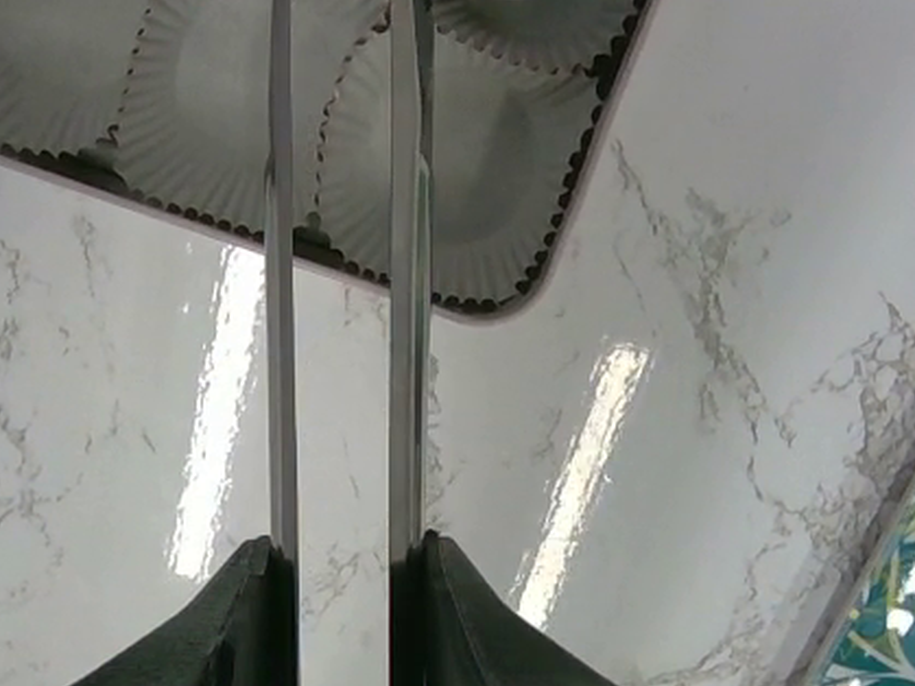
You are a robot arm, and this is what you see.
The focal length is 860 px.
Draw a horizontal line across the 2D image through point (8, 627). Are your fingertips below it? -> No
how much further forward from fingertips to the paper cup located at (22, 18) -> 6.7 inches
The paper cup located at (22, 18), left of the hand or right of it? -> Left
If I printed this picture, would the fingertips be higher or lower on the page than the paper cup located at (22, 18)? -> Lower
